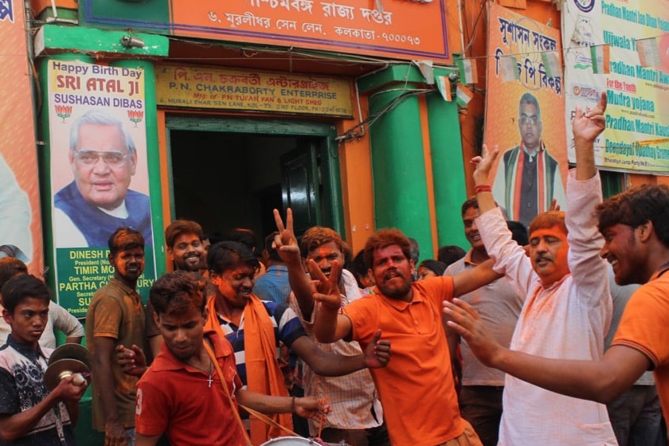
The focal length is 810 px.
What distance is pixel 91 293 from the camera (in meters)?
6.05

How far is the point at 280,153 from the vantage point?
443 inches

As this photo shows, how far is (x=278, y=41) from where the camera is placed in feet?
24.4

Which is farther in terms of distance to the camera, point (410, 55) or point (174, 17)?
point (410, 55)

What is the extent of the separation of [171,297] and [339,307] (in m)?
0.98

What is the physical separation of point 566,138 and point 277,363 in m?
6.82

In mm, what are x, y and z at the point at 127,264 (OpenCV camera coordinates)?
(-1304, 263, 5034)

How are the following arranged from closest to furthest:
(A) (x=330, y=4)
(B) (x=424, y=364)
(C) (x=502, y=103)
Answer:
(B) (x=424, y=364)
(A) (x=330, y=4)
(C) (x=502, y=103)

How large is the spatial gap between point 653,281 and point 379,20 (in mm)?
5982

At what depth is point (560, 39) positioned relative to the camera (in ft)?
34.1

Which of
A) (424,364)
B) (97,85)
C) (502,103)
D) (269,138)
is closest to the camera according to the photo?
(424,364)

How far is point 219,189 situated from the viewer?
478 inches

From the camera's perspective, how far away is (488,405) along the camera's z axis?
5180 mm

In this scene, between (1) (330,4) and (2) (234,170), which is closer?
(1) (330,4)

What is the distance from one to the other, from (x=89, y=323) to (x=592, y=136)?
3.16 m

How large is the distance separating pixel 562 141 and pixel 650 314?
7870mm

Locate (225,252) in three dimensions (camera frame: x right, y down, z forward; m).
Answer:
(-0.59, 0.16, 4.36)

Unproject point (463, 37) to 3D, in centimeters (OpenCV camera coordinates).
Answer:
(140, -202, 911)

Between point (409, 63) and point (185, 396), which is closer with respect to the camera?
point (185, 396)

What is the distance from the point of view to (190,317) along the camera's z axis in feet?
10.7

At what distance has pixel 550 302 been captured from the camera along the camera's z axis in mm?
3652

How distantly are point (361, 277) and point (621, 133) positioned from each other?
6.43 meters

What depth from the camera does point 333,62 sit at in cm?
797
